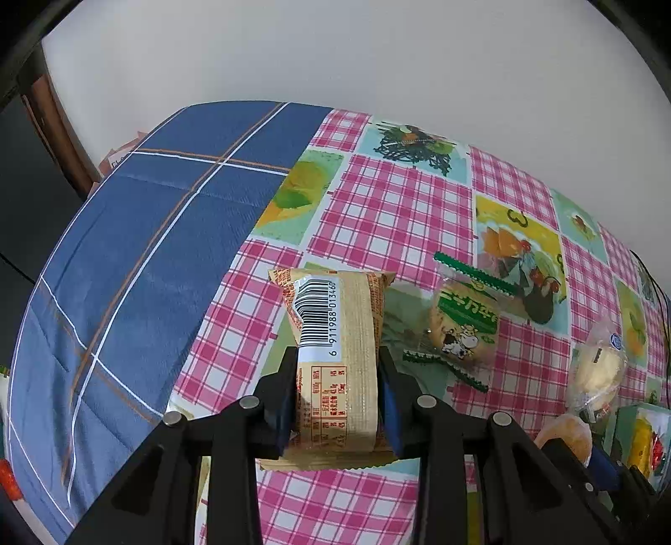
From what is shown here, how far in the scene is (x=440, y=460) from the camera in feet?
0.170

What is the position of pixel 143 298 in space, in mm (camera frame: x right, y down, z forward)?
(-148, 8, 160)

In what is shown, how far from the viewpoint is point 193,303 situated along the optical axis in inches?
6.36

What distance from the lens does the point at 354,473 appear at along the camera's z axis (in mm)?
120

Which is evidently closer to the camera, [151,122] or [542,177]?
[542,177]

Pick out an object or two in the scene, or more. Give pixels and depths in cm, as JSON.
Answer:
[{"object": "tan wafer pack", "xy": [335, 356], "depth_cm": 9.3}]

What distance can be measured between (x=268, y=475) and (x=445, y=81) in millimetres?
391

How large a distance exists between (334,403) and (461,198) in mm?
210

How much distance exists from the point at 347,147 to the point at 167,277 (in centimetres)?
20.5

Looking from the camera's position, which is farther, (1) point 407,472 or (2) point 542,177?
(2) point 542,177

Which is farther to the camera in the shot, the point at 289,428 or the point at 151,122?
the point at 151,122

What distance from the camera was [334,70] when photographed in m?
0.235

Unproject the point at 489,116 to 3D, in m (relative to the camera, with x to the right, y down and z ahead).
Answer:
(0.183, -0.203, 0.212)

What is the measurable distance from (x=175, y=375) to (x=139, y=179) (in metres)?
0.243

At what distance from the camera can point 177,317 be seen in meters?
0.156

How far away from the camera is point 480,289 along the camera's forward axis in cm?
14.5

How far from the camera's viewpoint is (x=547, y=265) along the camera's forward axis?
18.1 centimetres

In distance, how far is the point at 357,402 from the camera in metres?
0.087
